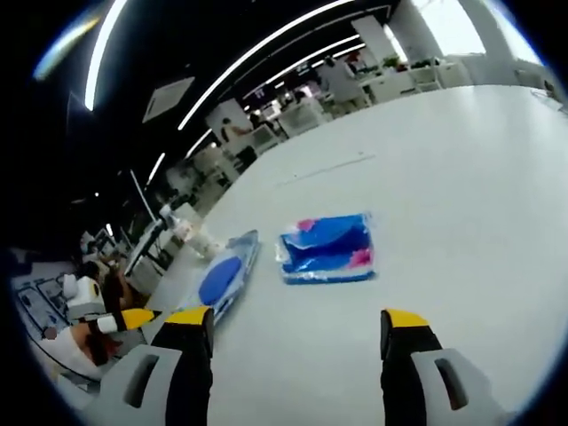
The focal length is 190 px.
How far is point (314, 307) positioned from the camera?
0.20 metres

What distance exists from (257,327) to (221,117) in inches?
201.07

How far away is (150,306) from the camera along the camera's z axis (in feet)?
1.52

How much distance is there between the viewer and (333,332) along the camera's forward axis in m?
0.16

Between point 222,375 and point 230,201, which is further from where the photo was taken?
point 230,201

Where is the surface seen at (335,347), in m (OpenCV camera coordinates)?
(0.041, 0.122, 0.149)

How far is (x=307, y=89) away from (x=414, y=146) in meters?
3.19

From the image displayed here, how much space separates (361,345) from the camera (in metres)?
0.14

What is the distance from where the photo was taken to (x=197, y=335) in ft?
0.23

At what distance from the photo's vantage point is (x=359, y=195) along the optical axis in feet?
1.00

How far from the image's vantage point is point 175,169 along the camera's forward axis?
13.601 ft

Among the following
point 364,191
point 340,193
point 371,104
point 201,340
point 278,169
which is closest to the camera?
point 201,340

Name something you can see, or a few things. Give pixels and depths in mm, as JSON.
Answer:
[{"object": "blue packet", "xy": [327, 248], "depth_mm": 240}, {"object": "wipes pack", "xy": [226, 277], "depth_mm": 303}]

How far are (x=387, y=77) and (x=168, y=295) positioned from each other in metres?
3.44

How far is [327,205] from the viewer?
1.109ft

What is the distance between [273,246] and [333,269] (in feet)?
0.46

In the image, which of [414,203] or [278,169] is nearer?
[414,203]

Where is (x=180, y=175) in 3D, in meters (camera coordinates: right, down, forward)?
(-3.018, -1.233, 4.248)
